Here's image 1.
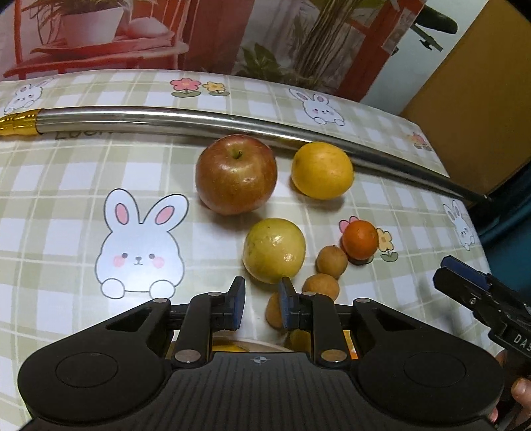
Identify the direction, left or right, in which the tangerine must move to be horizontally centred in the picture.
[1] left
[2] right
1
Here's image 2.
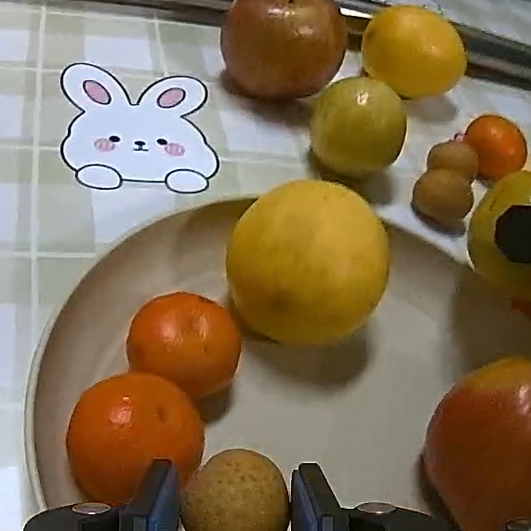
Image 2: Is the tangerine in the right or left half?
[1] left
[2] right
1
